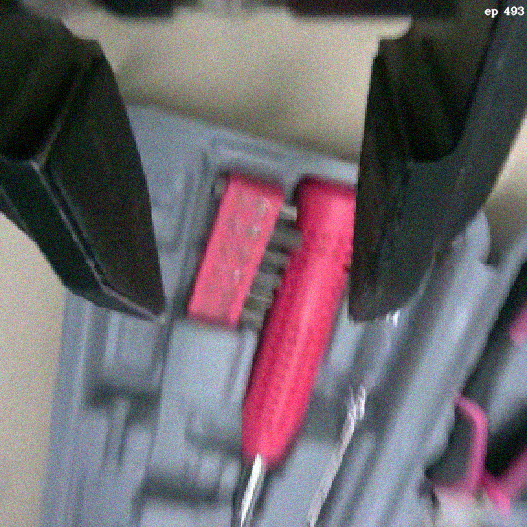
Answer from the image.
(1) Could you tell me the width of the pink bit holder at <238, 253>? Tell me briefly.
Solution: That'd be about 0.017 m.
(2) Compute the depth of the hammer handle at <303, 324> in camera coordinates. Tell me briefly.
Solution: It's roughly 0.161 m from the lens.
